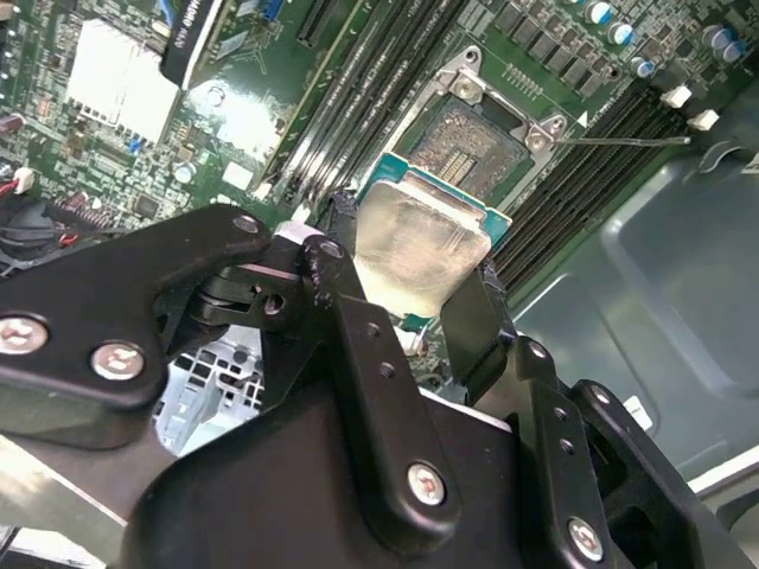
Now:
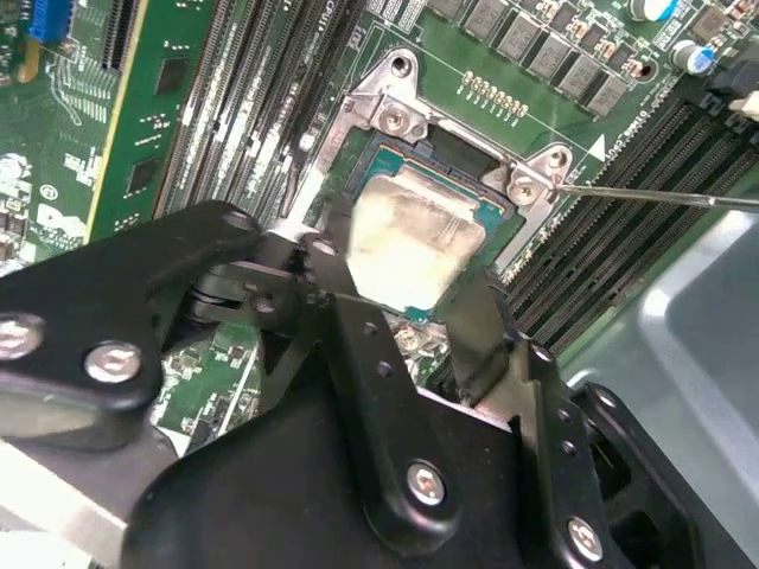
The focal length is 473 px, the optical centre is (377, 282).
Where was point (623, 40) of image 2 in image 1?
[602, 54]
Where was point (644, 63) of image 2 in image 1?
[613, 68]
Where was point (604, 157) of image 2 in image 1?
[586, 124]
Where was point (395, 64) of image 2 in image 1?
[468, 55]
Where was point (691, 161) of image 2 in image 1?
[639, 132]
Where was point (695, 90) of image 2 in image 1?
[641, 87]
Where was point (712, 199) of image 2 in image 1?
[639, 142]
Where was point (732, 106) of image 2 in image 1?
[661, 97]
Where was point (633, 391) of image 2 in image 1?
[594, 280]
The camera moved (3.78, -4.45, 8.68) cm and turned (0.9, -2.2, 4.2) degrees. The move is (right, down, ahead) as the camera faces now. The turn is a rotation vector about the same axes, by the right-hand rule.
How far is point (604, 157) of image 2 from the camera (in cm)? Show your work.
In image 1: (586, 124)
Lens distortion: small
With the camera's turn undone = (586, 124) rotated by (-0.9, 2.2, -4.2) degrees = (595, 114)
Disparity in y = 114 - 157 = -43 px
Pixels from centre = 114 - 282 = -168 px
Depth = (focal length * move down - pixels from centre * move ahead) / disparity = (473 * (-4.45) - (-168) * 8.68) / (-43) = (-2104.85 - (-1458.24)) / (-43) = -646.61 / (-43) = 15.0 cm
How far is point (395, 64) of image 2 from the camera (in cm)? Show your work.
In image 1: (468, 55)
Lens distortion: small
With the camera's turn undone = (468, 55) rotated by (-0.9, 2.2, -4.2) degrees = (470, 56)
Disparity in x = 470 - 395 = 75 px
Pixels from centre = 470 - 377 = 93 px
Depth = (focal length * move right - pixels from centre * move ahead) / disparity = (473 * 3.78 - 93 * 8.68) / 75 = (1787.94 - 807.24) / 75 = 980.7 / 75 = 13.1 cm
